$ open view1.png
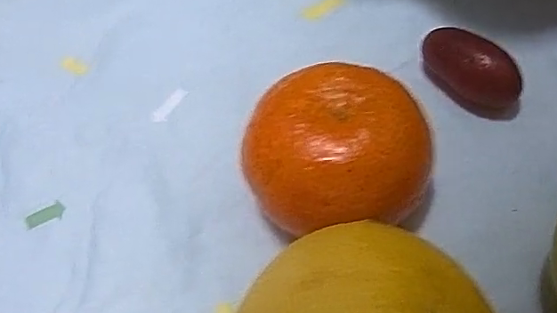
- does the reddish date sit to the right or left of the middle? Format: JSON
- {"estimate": "right"}
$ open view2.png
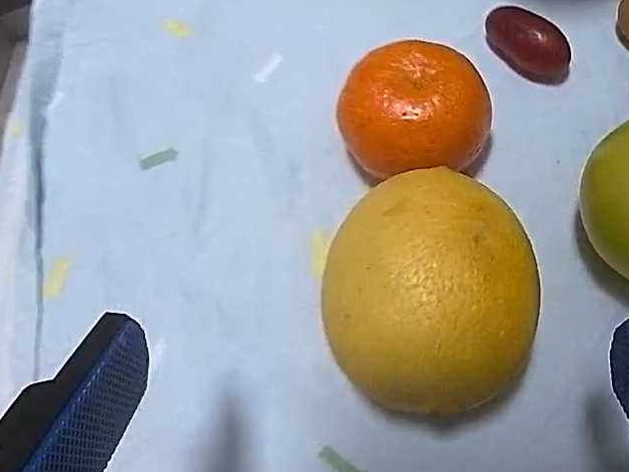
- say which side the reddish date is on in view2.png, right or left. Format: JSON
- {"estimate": "right"}
